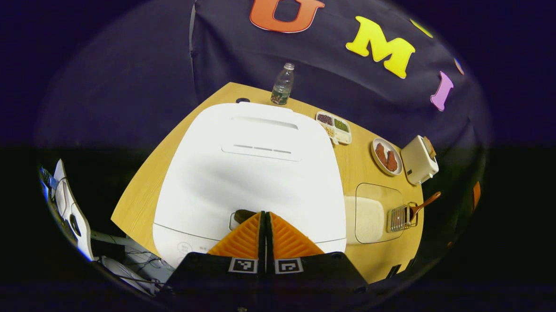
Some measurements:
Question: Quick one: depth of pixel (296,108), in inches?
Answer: 22.3

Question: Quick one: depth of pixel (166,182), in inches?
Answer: 5.4

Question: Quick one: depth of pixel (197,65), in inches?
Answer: 22.0

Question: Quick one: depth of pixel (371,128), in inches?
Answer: 28.2

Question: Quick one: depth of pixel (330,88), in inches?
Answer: 23.7

